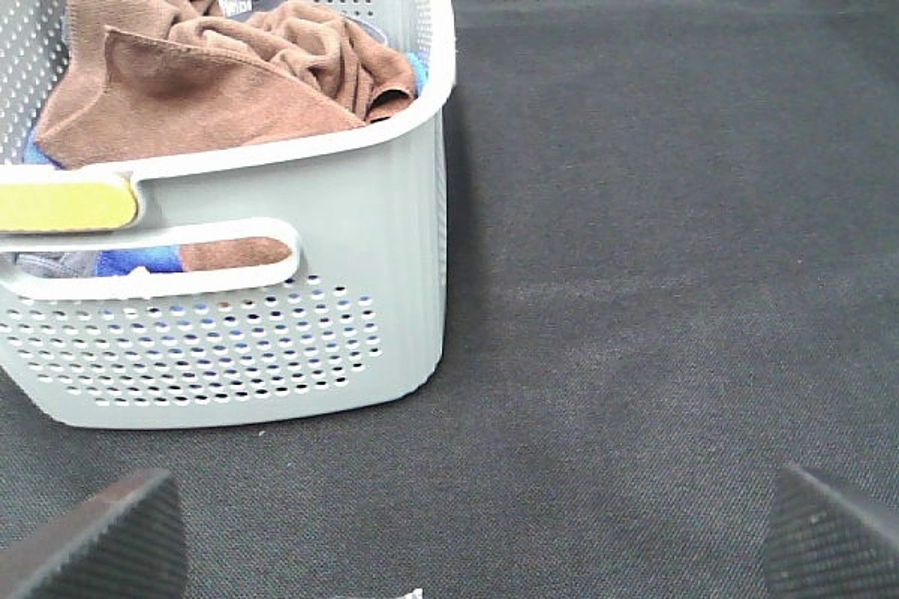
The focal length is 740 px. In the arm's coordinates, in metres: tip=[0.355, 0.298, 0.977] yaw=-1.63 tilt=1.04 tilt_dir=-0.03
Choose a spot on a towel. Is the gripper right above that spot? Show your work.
Towel: pixel (226, 77)
Spot straight below the gripper: below the image
Gap right in the image ≈ -0.157 m
Gap up in the image ≈ 0.354 m
Image right, in the arm's axes = (cos(yaw), sin(yaw)) = (cos(-1.63), sin(-1.63)) = (-0.059, -0.998)
Image up, in the arm's axes = (-sin(yaw), cos(yaw)) = (0.998, -0.059)
Move = gap right × image right + gap up × image up = -0.157 × (-0.059, -0.998) + 0.354 × (0.998, -0.059) = (0.363, 0.136) m
Goal = tip + move = (0.355, 0.298) + (0.363, 0.136) = (0.718, 0.434) m
Length of the move = √(0.363² + 0.136²) = 0.388 m
Lined up (within 0.02 m)? 0.388 ≥ 0.02, so no
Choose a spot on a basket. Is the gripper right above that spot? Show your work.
Basket: pixel (301, 321)
Spot straight below the gripper: below the image
Gap right in the image ≈ -0.084 m
Gap up in the image ≈ 0.165 m
Image right, in the arm's axes = (cos(yaw), sin(yaw)) = (cos(-1.63), sin(-1.63)) = (-0.059, -0.998)
Image up, in the arm's axes = (-sin(yaw), cos(yaw)) = (0.998, -0.059)
Move = gap right × image right + gap up × image up = -0.084 × (-0.059, -0.998) + 0.165 × (0.998, -0.059) = (0.170, 0.074) m
Goal = tip + move = (0.355, 0.298) + (0.170, 0.074) = (0.525, 0.372) m
Length of the move = √(0.170² + 0.074²) = 0.185 m
Lined up (within 0.02 m)? 0.185 ≥ 0.02, so no
